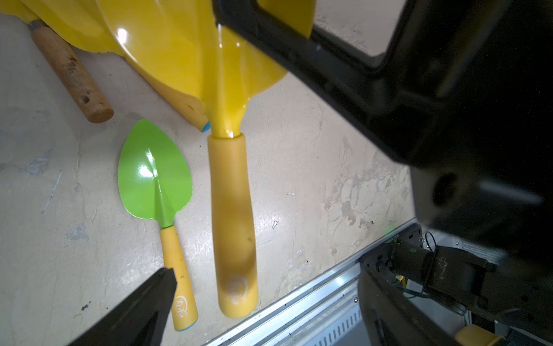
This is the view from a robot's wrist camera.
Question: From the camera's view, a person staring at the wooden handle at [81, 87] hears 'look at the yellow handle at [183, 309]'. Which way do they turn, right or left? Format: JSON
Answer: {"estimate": "right"}

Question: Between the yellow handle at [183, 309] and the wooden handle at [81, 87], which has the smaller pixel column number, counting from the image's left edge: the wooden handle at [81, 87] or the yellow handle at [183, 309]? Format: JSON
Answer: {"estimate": "the wooden handle"}

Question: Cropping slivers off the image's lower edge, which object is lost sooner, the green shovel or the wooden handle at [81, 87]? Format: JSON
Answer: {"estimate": "the green shovel"}

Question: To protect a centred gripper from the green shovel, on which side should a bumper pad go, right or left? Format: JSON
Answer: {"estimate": "left"}

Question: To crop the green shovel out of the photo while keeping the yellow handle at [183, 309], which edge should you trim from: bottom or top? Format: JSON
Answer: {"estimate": "top"}

